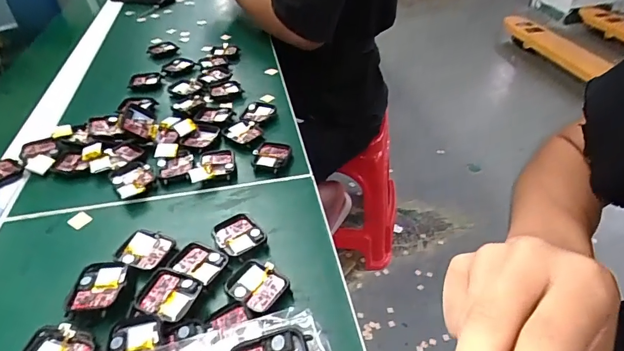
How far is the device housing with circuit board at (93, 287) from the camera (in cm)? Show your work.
Endpoints: (66, 312), (128, 266)
Physical span ≈ 5.7 cm
Span in pixels = √((128 - 66)² + (312 - 266)²) = 77 px
Focal length ≈ 400 px
Distance = focal length × physical span / span in pixels = 400 × 5.7 / 77 = 29.6 cm
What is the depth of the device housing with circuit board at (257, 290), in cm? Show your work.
Endpoints: (271, 262), (238, 301)
Physical span ≈ 4.0 cm
Span in pixels = √((271 - 238)² + (301 - 262)²) = 51 px
Distance = focal length × physical span / span in pixels = 400 × 4.0 / 51 = 31.4 cm
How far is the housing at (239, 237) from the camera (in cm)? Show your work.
Endpoints: (218, 248), (260, 227)
Physical span ≈ 4.1 cm
Span in pixels = √((260 - 218)² + (248 - 227)²) = 47 px
Distance = focal length × physical span / span in pixels = 400 × 4.1 / 47 = 34.9 cm
